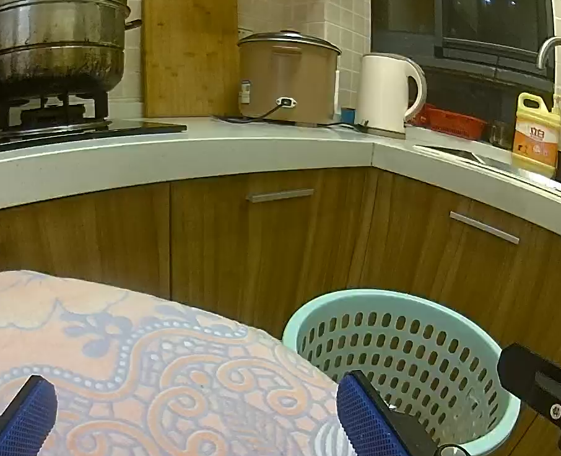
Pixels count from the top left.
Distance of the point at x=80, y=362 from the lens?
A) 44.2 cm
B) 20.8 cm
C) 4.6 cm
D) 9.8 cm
B)
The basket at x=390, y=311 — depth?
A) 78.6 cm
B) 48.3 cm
B)
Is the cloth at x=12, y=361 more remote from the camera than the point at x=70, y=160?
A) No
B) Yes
A)
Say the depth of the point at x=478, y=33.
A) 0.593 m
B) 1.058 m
B)
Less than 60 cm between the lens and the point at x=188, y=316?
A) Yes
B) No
A)
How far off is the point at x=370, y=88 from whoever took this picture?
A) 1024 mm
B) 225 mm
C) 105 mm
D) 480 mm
A)
